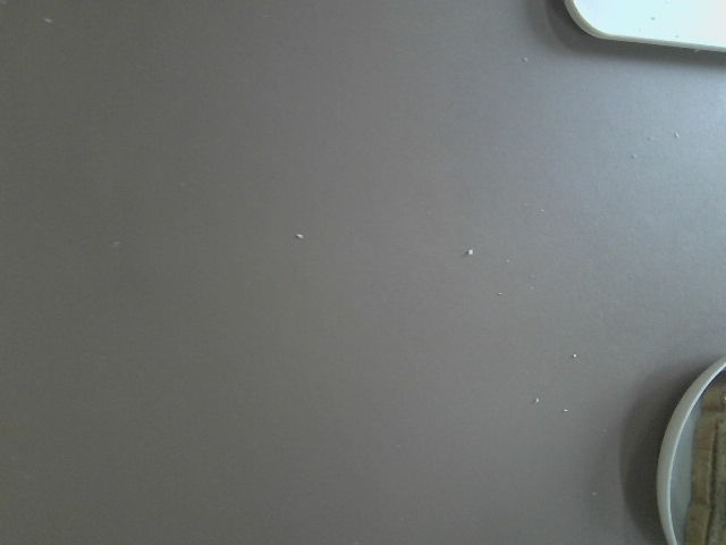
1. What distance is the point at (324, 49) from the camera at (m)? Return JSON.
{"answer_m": 0.315}
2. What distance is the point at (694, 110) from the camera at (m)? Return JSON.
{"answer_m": 0.397}
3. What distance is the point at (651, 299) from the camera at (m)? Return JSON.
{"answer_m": 0.387}
